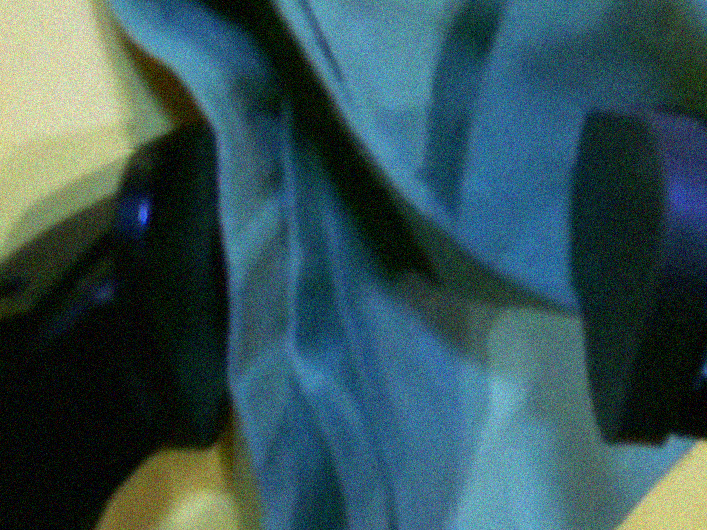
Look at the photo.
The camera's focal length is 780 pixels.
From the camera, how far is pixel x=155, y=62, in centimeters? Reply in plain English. Pixel x=155, y=62 has a depth from the camera of 12.1 cm.
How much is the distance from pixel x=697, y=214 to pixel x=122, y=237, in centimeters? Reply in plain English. The real-world distance between pixel x=697, y=214 and pixel x=122, y=237 is approximately 6.1 cm.
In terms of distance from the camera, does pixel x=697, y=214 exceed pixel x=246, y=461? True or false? False
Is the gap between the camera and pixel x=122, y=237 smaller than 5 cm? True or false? False
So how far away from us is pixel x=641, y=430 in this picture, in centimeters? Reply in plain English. Pixel x=641, y=430 is at a depth of 8.8 cm.
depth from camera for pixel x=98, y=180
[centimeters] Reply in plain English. Seen from the camera, pixel x=98, y=180 lies at a depth of 12.4 cm.
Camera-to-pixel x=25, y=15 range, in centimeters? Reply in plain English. The camera depth at pixel x=25, y=15 is 11.8 cm.
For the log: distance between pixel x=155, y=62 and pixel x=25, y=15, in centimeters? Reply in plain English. The direct distance between pixel x=155, y=62 and pixel x=25, y=15 works out to 1.9 cm.
